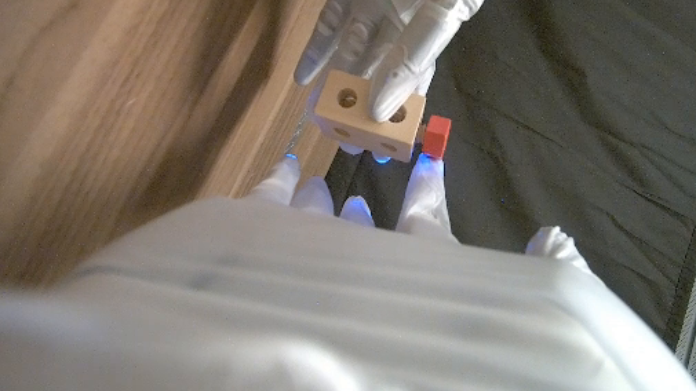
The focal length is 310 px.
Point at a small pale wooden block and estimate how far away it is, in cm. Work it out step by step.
Location: (387, 138)
Endpoints: (318, 100), (417, 130)
Span in pixels = √((417 − 318)² + (130 − 100)²) = 103 px
Real span ≈ 6.3 cm
Depth = focal length × real span ÷ span in pixels = 310 × 6.3 ÷ 103 = 19.0 cm
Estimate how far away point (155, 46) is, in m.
0.160
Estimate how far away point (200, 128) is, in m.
0.219
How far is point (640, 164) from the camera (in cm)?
70.3
